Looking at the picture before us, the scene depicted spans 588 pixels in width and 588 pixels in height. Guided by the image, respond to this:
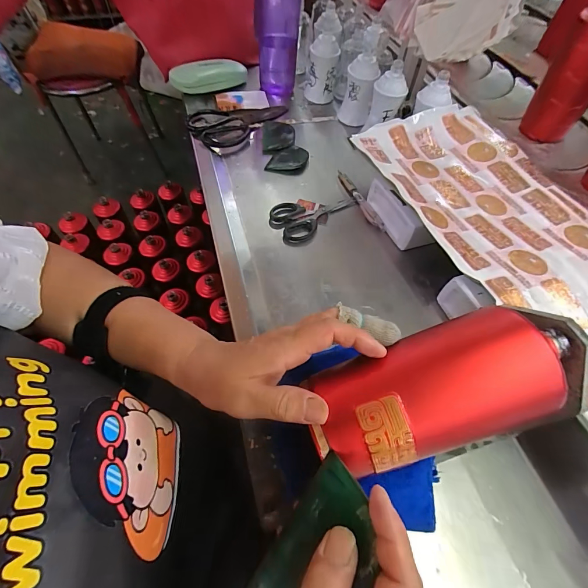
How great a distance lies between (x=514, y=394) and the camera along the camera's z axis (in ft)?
0.720

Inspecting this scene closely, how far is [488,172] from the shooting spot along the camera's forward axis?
18.39 inches

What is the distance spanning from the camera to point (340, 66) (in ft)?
2.060

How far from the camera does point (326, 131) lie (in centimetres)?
60.3

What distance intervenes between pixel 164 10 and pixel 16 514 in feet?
2.448

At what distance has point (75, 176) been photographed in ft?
4.754

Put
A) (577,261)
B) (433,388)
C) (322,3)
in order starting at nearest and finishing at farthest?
(433,388) < (577,261) < (322,3)

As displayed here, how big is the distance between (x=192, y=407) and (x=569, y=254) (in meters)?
0.464

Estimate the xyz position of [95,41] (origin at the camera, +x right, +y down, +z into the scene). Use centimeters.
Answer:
(-67.8, -86.3, 111.0)

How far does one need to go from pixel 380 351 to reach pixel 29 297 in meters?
0.293

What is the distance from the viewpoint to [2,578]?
0.145m

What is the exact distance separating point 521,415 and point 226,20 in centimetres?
77.8

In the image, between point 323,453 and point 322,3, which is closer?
point 323,453

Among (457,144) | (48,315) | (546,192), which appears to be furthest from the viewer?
(457,144)

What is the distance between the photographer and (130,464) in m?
0.226

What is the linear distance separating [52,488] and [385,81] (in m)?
0.635

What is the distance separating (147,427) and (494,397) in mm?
258

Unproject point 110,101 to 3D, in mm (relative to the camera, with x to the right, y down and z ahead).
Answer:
(-909, -958, 1611)

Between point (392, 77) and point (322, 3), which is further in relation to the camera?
point (322, 3)

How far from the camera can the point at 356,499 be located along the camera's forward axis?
0.190 m

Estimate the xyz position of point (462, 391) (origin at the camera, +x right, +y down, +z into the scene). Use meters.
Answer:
(0.116, 0.067, 0.223)

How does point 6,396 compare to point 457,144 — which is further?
point 457,144

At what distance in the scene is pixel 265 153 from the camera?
0.548 meters
